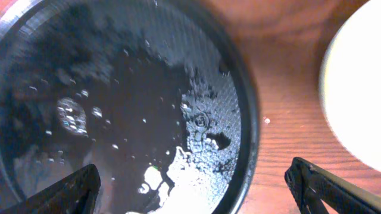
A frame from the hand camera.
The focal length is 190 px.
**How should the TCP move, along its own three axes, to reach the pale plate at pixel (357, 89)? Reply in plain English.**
18.1 cm right, 0.2 cm up and 12.4 cm forward in the hand's frame.

